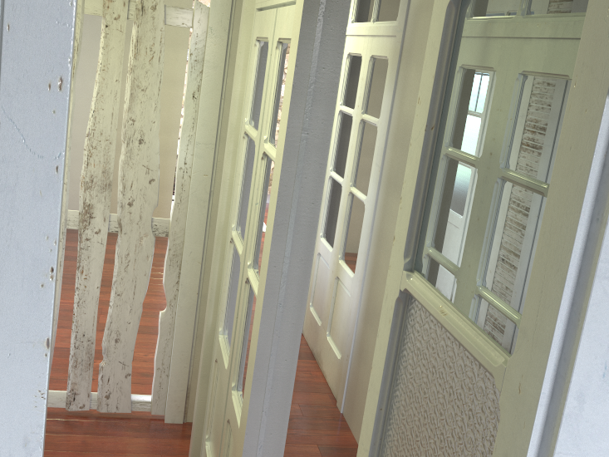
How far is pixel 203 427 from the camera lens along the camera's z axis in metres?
3.34

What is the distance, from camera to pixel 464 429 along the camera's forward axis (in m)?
1.01

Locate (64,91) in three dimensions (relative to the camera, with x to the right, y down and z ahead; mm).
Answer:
(-206, -117, 618)

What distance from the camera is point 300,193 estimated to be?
6.31 ft

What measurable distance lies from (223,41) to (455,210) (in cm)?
248

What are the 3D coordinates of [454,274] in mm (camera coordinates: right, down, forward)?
(215, 66, 1079)

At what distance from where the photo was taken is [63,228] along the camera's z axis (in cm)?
347

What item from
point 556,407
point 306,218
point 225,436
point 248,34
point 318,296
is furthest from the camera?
point 318,296

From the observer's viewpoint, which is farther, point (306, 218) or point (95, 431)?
point (95, 431)

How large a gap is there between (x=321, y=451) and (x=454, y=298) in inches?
113

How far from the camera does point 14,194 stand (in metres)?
0.63

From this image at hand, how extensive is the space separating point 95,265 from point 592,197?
3.09m

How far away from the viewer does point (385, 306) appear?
1.30 metres

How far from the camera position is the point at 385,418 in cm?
130

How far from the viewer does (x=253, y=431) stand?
6.81 ft

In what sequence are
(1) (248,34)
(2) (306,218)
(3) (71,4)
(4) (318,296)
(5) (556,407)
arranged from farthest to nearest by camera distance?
(4) (318,296)
(1) (248,34)
(2) (306,218)
(5) (556,407)
(3) (71,4)

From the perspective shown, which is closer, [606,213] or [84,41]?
[606,213]

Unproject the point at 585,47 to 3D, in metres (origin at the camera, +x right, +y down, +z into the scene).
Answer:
(0.29, -0.19, 0.78)

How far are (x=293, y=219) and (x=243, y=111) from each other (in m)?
1.14

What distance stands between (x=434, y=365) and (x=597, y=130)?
486mm

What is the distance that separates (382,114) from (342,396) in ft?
5.19

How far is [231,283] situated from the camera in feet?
10.1

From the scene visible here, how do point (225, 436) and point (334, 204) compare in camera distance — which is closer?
point (225, 436)
